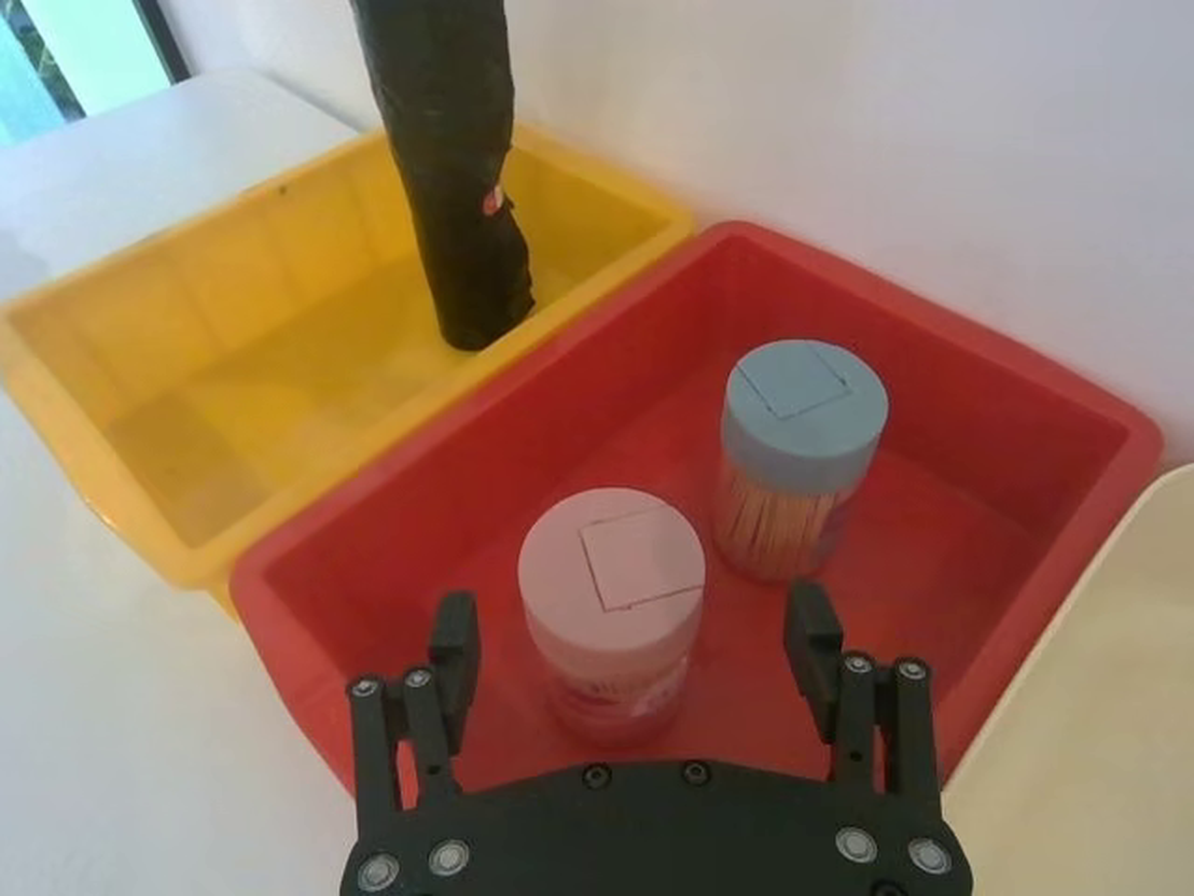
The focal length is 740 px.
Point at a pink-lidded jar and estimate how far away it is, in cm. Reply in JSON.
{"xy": [612, 616], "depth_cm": 18.1}
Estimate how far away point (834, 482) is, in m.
0.222
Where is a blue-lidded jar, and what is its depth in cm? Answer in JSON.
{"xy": [801, 458], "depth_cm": 21.3}
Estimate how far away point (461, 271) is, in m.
0.323
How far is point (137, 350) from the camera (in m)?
0.324
